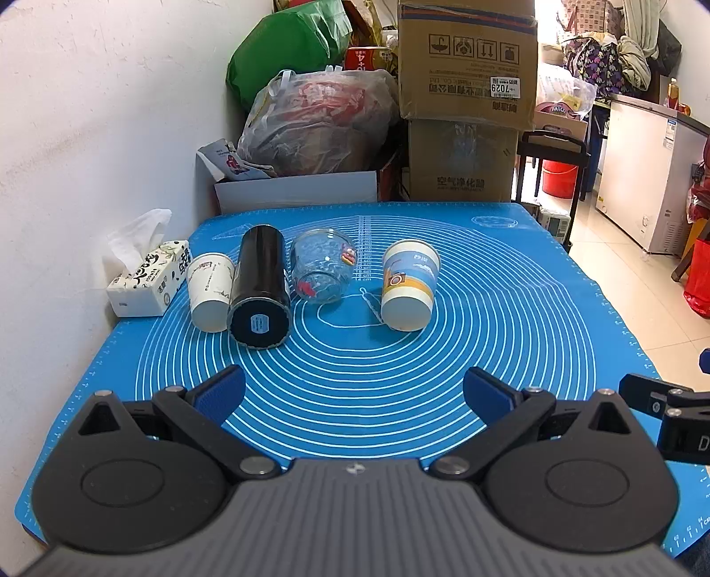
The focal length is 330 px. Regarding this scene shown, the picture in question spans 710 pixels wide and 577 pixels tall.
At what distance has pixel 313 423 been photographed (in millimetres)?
262

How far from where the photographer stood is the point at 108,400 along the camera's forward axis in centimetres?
7.4

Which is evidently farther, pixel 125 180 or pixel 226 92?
pixel 226 92

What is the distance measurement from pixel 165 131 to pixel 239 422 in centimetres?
54.0

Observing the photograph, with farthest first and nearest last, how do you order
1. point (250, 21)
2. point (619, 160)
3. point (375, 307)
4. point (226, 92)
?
point (619, 160) > point (250, 21) > point (226, 92) > point (375, 307)

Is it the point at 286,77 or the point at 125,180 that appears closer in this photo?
the point at 125,180

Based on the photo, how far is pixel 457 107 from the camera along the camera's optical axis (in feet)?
1.695

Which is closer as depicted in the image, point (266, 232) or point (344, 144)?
point (266, 232)

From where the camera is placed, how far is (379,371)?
0.306 metres

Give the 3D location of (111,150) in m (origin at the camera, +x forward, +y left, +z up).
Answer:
(0.363, 0.366, 0.209)

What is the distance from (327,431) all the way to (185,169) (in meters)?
0.588

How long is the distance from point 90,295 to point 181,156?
1.151 ft

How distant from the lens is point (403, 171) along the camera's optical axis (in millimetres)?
751

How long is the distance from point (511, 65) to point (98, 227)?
71.9cm

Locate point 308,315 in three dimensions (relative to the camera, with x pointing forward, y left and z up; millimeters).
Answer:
(382, 56, -29)

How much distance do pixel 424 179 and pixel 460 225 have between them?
0.190 meters

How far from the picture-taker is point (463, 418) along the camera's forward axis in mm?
254

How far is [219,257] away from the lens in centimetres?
38.2

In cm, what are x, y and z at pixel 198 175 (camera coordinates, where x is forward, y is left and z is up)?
(63.5, 34.5, 25.1)

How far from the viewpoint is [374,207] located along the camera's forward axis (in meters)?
0.638

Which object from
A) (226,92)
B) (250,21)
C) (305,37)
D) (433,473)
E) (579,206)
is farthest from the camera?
(579,206)

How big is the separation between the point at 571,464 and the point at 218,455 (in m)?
0.075

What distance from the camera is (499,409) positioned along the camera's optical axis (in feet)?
0.332
